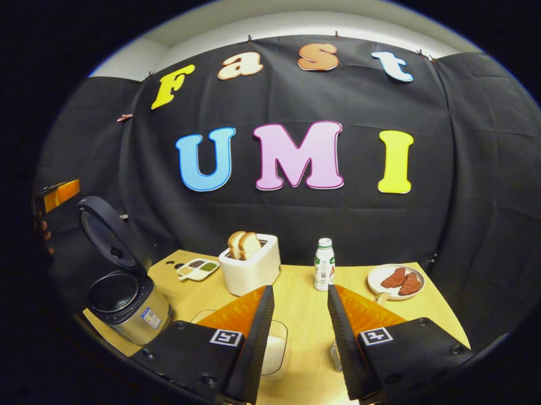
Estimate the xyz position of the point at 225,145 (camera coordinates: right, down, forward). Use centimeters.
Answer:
(-21.1, -29.1, 77.0)

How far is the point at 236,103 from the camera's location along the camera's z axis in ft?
2.429

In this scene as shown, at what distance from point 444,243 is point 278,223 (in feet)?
2.847

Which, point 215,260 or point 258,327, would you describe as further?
point 215,260

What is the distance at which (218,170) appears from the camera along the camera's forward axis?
2.601ft

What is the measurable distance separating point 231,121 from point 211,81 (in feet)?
1.111

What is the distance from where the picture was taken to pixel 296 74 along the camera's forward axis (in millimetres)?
658

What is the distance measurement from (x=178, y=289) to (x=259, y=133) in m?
0.780

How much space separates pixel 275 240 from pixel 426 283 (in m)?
0.565

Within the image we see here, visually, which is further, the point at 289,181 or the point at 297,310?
the point at 289,181

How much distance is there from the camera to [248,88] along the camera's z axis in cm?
71.6

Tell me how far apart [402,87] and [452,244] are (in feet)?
3.094

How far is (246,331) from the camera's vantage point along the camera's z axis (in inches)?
2.98

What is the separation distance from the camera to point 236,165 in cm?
78.6

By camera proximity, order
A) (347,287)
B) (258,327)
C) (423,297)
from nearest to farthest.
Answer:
(258,327)
(423,297)
(347,287)

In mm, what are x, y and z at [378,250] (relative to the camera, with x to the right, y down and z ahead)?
(488, 254, 697)

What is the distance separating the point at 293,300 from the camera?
0.479m

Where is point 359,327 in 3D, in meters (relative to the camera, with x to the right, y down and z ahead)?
(0.044, 0.078, 0.067)

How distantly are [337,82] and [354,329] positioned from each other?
93.7cm

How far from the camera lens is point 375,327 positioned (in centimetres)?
6.3

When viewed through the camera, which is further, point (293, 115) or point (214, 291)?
point (293, 115)

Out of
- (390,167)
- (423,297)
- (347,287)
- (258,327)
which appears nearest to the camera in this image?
(258,327)

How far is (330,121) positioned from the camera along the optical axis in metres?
0.663
